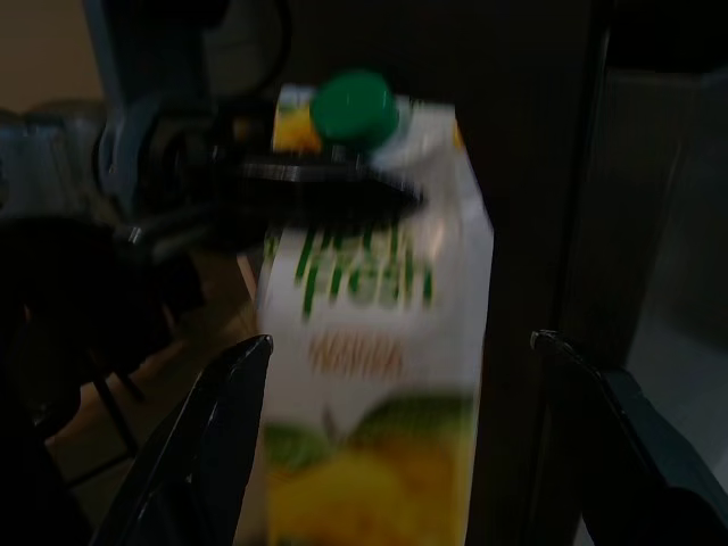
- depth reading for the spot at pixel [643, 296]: 29.1cm
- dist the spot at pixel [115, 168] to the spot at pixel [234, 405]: 13.4cm
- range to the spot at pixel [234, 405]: 8.8cm
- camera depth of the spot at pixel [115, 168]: 18.1cm
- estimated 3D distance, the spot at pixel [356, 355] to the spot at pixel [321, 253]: 3.9cm
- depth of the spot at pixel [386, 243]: 16.8cm
